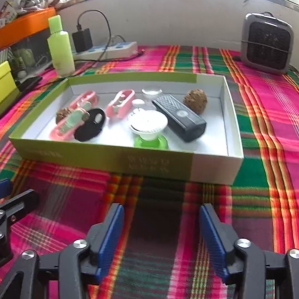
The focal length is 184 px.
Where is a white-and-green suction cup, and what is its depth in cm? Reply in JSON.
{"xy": [149, 129], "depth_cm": 15.1}
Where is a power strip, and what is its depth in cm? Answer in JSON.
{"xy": [110, 51], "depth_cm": 38.6}
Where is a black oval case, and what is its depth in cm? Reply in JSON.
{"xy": [91, 126], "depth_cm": 18.2}
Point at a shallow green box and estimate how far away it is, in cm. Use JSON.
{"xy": [107, 156], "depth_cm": 14.7}
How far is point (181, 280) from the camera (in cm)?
10.3
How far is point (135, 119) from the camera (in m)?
0.16
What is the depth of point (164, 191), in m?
0.15
